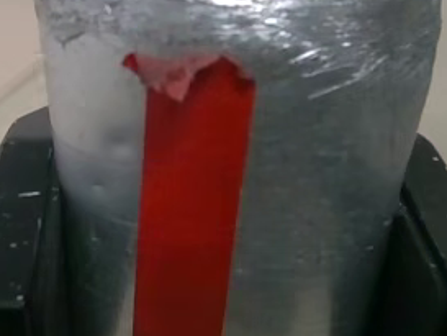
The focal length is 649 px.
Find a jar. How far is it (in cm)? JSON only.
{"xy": [238, 163], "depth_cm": 5.9}
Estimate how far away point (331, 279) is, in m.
0.065
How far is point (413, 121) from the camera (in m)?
0.065
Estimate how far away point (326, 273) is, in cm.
6.5
